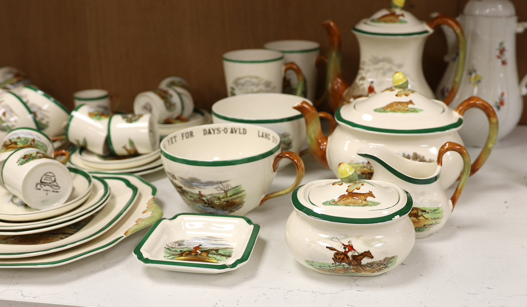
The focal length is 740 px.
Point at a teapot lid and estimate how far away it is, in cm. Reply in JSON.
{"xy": [399, 112], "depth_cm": 80.3}
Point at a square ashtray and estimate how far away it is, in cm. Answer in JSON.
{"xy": [198, 243], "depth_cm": 77.9}
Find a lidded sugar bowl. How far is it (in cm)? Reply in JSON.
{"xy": [350, 225], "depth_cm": 68.3}
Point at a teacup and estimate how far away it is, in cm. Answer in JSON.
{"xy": [225, 166], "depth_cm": 78.2}
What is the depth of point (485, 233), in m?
0.790
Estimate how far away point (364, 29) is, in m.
0.932
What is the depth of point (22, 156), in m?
0.797
